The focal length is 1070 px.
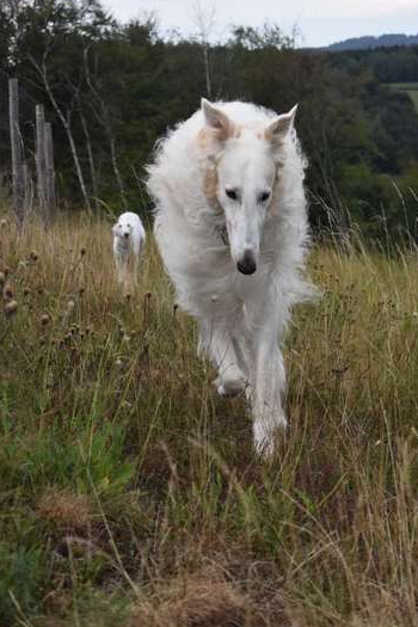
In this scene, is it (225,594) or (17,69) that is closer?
(225,594)

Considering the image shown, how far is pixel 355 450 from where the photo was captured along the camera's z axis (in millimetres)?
4173

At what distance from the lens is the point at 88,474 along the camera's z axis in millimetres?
3712

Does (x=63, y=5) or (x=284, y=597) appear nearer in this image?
(x=284, y=597)

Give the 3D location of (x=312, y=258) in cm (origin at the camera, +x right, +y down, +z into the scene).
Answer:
(90, -48, 933)

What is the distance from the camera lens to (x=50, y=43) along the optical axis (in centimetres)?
3755

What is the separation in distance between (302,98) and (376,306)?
3884cm

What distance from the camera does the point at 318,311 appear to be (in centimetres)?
696

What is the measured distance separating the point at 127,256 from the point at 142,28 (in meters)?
33.6

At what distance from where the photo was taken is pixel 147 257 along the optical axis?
979 centimetres

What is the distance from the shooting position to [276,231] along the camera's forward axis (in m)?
5.56

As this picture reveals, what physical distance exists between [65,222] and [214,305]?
6020 millimetres

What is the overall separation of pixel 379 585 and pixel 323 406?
2052 mm

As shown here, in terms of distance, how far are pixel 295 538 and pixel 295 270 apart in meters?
2.69

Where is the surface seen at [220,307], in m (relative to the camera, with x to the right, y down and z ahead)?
(0.06, -0.03, 5.83)

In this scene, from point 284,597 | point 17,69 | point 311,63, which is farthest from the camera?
point 311,63

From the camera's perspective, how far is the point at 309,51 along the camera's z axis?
46.8 m

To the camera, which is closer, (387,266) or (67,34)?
(387,266)

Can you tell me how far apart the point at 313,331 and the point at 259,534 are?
2921mm

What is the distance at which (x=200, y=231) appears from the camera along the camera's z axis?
5724mm

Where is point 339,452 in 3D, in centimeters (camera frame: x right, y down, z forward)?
(56, 59, 453)

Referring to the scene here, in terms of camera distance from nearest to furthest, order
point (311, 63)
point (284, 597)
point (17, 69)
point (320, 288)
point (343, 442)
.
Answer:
point (284, 597)
point (343, 442)
point (320, 288)
point (17, 69)
point (311, 63)

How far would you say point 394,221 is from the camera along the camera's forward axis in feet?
92.0
